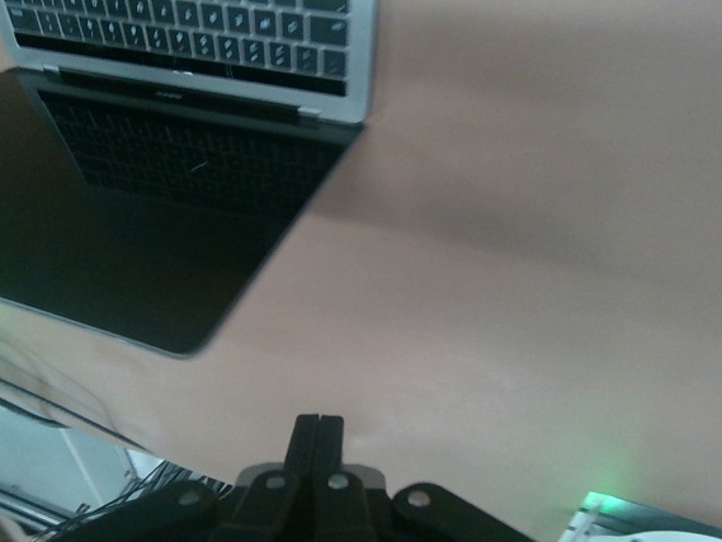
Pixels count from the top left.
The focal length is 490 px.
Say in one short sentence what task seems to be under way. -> The gripper seems to be positioned near an open laptop, perhaps to close or move it, but it isn't touching it yet.
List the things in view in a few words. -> Open laptop, black gripper, pale tabletop, cables, partly visible object with green light
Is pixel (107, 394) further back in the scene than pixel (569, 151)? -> yes
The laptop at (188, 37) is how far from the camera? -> 32.7 cm
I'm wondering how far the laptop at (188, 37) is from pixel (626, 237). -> 32.1 cm
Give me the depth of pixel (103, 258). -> 21.9 cm
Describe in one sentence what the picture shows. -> An open laptop with a dark screen rests on a pale surface, seen upside down, with a black gripper at the bottom edge, cables at the lower left and a green glow near a partly visible object at the lower right.
